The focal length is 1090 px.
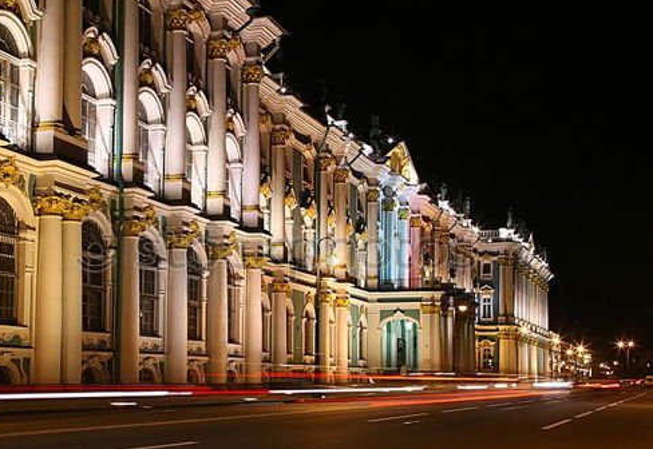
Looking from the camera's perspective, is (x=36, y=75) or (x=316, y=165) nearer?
(x=36, y=75)

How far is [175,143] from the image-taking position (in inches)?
1699

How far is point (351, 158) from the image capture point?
2817 inches

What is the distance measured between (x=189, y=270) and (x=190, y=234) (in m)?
2.55

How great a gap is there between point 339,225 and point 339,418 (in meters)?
45.2

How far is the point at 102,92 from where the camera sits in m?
38.8

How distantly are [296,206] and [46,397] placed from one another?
34.7 metres

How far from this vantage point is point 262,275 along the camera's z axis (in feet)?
180

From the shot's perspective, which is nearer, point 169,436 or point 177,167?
point 169,436

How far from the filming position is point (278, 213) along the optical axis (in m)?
57.5

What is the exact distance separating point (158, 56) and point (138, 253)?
327 inches

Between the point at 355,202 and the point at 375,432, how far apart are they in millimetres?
55446

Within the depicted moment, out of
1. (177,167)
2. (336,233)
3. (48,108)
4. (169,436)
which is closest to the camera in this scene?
(169,436)

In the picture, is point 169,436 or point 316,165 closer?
point 169,436

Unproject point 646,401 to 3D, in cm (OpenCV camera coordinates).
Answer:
(1363, 755, 4681)

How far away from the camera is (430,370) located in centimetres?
7967

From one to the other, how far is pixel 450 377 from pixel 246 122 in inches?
1318

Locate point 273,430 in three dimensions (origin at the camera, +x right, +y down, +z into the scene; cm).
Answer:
(-91, 355, 1859)

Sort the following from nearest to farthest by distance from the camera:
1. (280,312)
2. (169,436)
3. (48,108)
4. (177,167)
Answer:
1. (169,436)
2. (48,108)
3. (177,167)
4. (280,312)

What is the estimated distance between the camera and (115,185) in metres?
38.2

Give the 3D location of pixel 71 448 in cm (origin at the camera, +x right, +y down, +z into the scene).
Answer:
(-335, 294, 1409)

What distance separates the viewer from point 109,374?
38047mm

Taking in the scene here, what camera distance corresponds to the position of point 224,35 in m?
47.7
